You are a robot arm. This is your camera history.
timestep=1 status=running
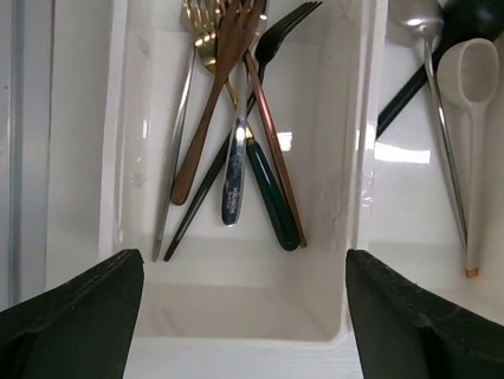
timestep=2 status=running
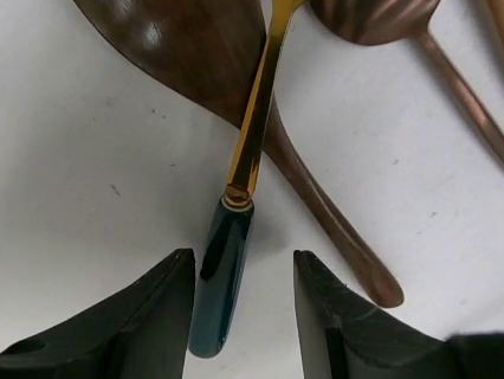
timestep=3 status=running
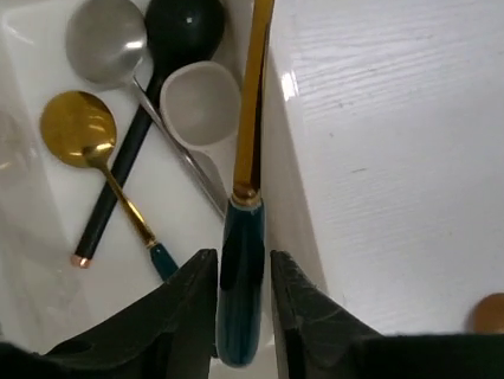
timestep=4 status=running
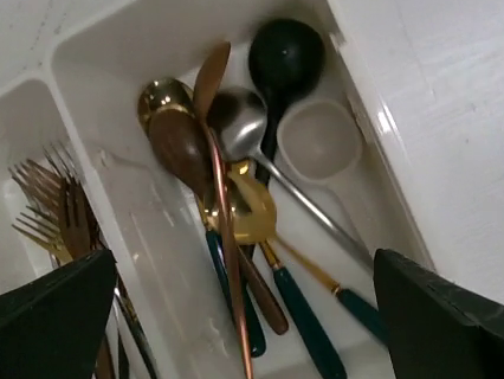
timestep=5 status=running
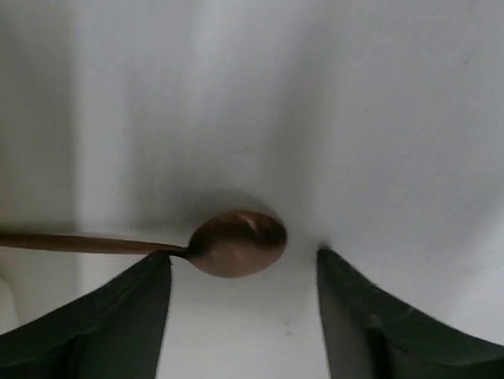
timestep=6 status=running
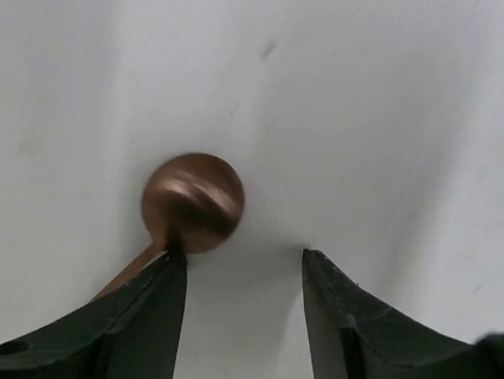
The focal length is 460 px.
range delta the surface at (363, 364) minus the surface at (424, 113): -6.0 centimeters
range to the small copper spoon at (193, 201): 13.3 centimeters
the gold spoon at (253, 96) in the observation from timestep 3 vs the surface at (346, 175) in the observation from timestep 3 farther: The surface at (346, 175) in the observation from timestep 3
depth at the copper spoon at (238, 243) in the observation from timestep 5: 13.8 centimeters
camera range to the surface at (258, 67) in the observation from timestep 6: 12.2 centimeters
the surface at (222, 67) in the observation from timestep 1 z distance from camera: 32.7 centimeters
